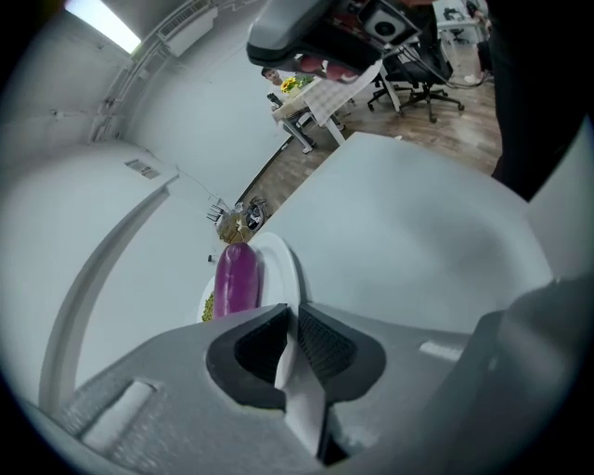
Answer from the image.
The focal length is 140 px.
> Is the surface at x=180, y=308 nearer the camera than the surface at x=341, y=119 is?
yes
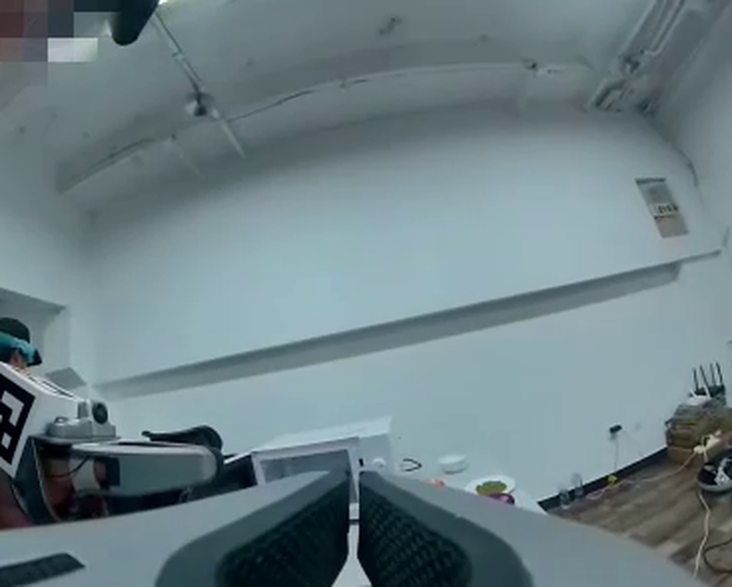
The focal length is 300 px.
> Is the surface at x=609, y=154 nearer the camera than the surface at x=617, y=494 is?
no
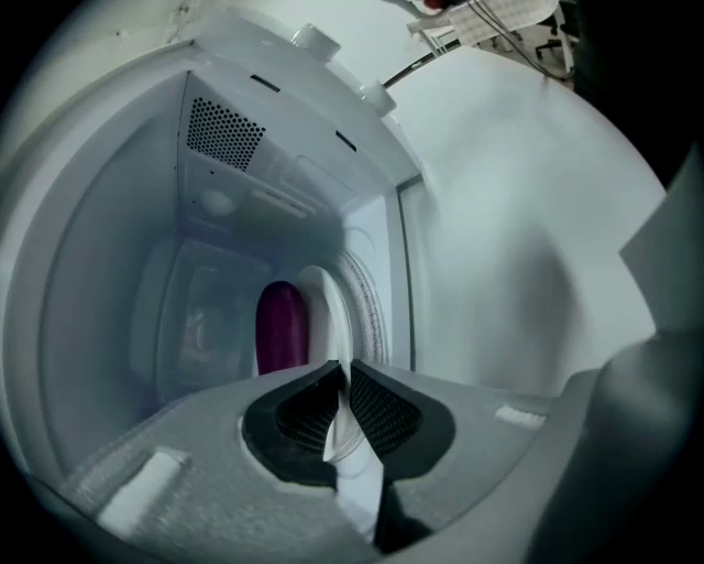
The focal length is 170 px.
> Is the surface at x=442, y=274 nearer the camera than the surface at x=418, y=158 is?
yes
